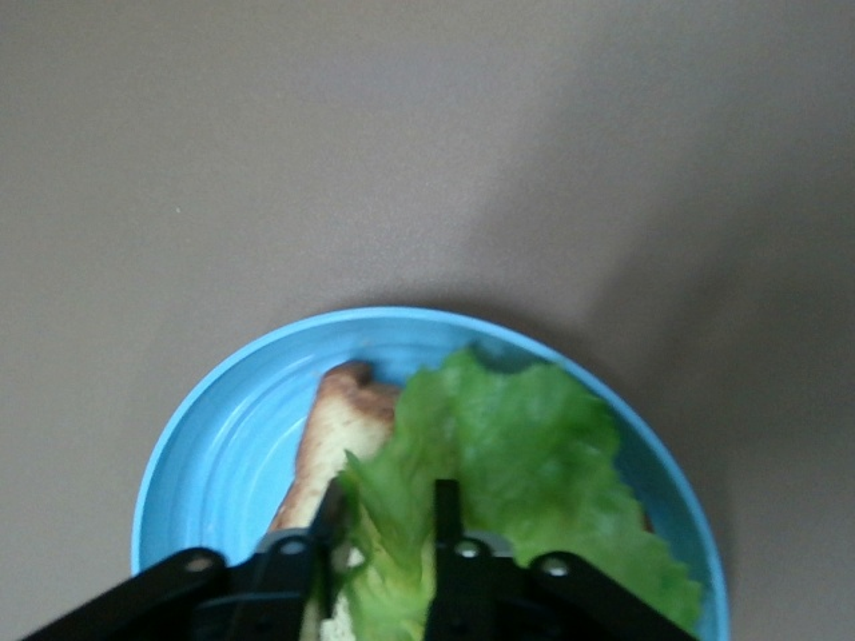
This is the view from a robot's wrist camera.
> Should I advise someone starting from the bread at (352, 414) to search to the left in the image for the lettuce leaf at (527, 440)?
No.
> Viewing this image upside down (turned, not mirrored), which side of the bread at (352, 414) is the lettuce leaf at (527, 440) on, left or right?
Left.
